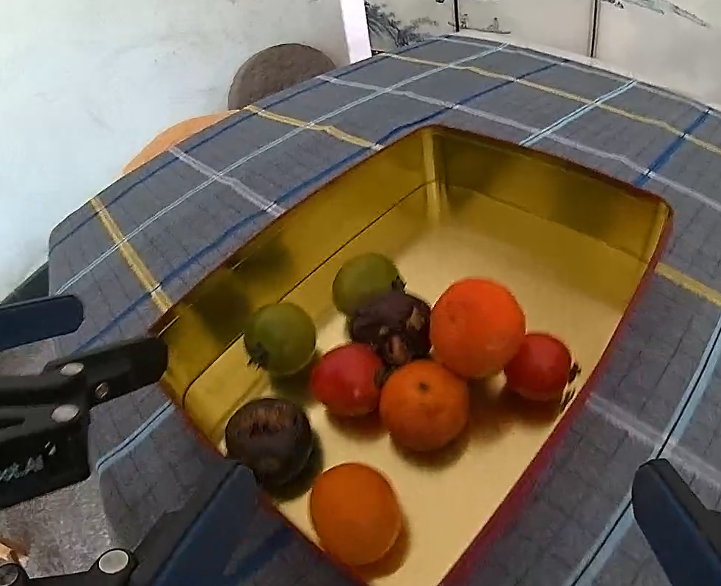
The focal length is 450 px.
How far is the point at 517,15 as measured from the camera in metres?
1.08

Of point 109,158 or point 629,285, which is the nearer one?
point 629,285

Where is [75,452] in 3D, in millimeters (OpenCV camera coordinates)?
(-75, 37, 94)

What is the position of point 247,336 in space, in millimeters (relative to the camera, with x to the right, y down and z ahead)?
(-55, 20, 215)

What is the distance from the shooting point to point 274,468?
0.17 meters

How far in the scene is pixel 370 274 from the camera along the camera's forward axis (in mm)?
223

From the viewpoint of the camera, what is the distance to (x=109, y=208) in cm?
43.2

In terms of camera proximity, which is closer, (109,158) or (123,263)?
(123,263)

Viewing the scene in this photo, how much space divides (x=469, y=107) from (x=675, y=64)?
683mm

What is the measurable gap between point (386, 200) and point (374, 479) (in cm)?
19.8

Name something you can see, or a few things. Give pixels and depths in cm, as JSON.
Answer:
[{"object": "gold tin", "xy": [521, 186], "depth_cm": 27.3}]

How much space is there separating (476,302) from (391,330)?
0.140ft

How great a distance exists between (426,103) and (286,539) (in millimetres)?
417

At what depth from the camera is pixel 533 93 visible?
43.0 cm

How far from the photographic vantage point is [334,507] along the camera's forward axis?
142mm

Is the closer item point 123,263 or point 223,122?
point 123,263

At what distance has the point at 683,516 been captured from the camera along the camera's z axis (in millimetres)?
62

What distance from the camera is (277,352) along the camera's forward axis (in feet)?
0.68
